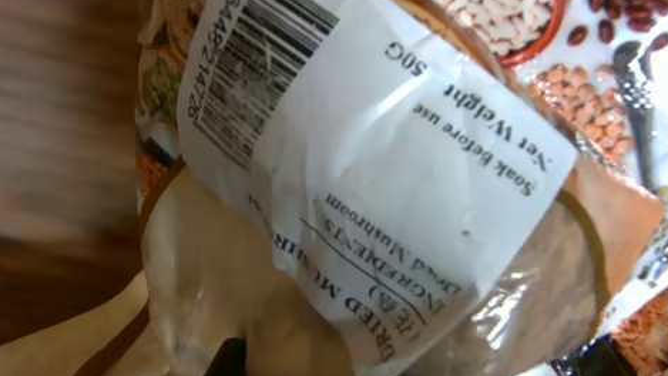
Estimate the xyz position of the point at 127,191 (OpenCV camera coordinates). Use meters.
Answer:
(-0.063, 0.001, 0.137)

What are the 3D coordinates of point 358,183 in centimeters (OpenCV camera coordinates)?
(0.3, -0.1, 6.3)

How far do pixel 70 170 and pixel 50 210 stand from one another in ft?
0.04

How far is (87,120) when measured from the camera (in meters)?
0.13

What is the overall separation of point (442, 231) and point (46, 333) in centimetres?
12.0

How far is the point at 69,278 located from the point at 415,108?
0.12m

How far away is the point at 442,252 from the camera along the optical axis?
6.1 cm

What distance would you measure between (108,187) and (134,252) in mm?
22

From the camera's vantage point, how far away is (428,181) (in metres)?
0.06

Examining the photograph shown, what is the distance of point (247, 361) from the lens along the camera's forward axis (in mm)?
75

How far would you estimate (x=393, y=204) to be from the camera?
0.203ft

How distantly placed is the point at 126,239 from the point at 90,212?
1.3cm

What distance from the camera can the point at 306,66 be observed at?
0.211 feet

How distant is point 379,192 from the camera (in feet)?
0.20

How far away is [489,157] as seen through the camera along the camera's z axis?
0.202 feet

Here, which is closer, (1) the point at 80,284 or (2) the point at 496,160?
(2) the point at 496,160

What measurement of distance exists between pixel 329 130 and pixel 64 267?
11.2cm

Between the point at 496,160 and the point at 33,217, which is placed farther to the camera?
the point at 33,217

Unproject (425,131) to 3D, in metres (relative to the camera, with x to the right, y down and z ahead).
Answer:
(0.012, -0.007, 0.062)

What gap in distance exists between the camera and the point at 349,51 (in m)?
0.06
